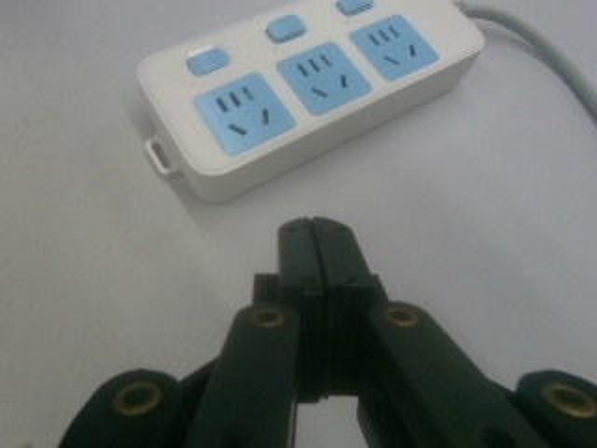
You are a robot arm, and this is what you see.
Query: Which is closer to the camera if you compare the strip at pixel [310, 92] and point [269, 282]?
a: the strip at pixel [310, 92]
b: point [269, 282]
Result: b
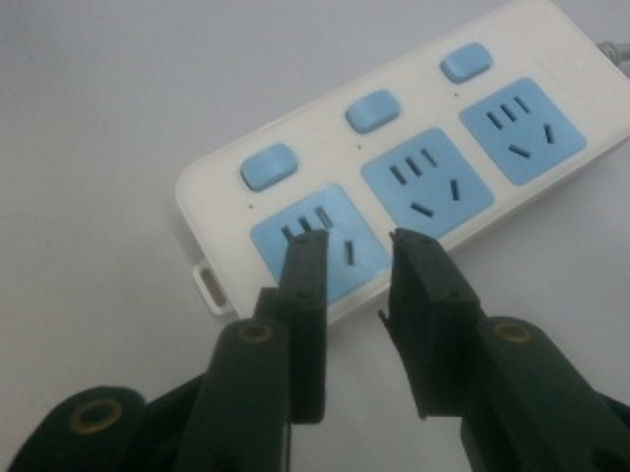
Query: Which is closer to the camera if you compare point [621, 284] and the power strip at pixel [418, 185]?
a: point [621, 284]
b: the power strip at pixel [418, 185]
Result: b
